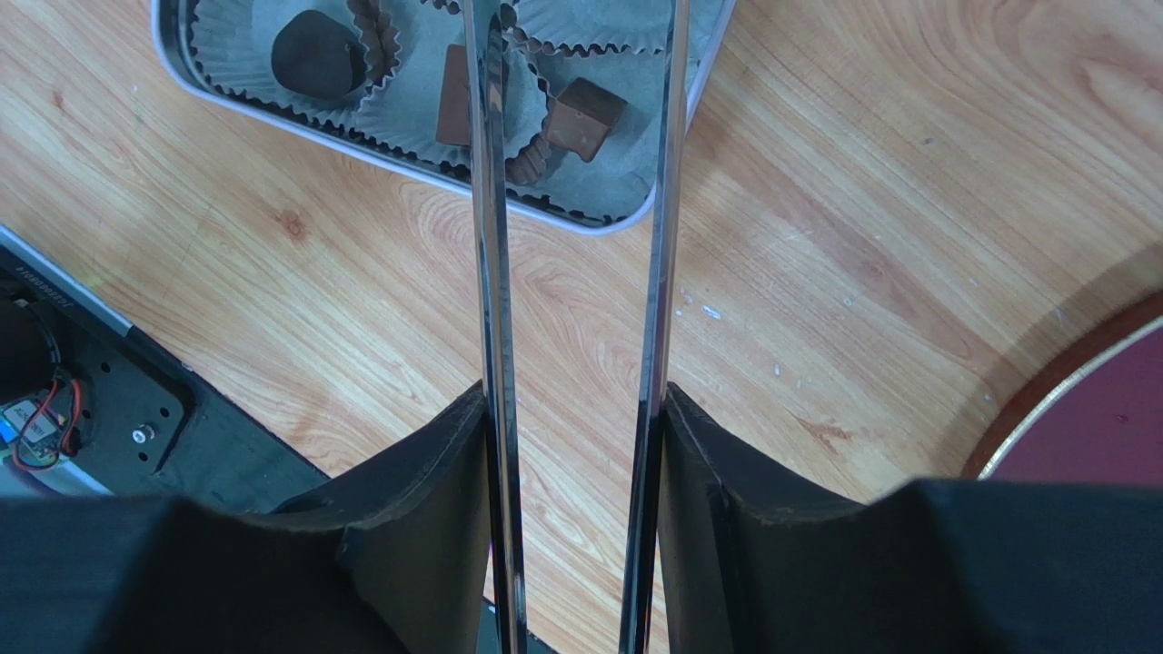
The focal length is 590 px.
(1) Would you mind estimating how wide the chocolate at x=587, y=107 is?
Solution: Approximately 2.1 cm.
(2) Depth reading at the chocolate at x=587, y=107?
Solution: The camera is 19.7 cm from the chocolate at x=587, y=107.
